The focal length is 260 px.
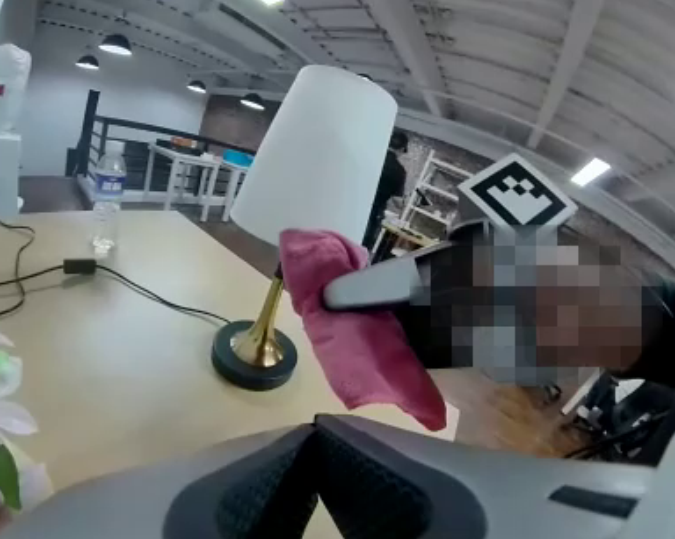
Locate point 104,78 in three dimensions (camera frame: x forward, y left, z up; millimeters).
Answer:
(3066, 3957, 3479)

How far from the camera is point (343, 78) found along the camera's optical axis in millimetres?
212

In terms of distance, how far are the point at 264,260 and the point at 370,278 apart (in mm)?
2692

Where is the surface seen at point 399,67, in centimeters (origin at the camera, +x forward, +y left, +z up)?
(336.6, -95.4, 295.9)

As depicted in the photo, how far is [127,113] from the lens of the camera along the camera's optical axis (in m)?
3.67

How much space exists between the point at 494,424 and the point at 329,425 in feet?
7.56

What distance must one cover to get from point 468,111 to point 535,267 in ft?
16.02

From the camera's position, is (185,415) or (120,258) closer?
(185,415)

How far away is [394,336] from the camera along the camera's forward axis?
0.18 m

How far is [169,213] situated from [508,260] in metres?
0.95

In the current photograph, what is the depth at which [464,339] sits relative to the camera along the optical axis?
6.83 inches

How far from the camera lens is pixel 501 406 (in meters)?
1.95

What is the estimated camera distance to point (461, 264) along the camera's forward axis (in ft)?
0.54

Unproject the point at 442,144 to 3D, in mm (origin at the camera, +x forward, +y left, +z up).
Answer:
(4279, -1824, 2164)

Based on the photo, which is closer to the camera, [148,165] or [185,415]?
[185,415]

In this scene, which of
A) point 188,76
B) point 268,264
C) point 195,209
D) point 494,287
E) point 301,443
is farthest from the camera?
point 188,76

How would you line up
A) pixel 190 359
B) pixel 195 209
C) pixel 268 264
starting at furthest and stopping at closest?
1. pixel 195 209
2. pixel 268 264
3. pixel 190 359

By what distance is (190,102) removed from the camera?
182.22 inches

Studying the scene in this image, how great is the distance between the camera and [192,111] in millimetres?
4733

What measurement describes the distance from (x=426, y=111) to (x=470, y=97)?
948 millimetres

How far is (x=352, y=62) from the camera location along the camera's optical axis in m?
3.74

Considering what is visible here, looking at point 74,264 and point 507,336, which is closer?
point 507,336

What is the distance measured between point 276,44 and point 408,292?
5.00 m
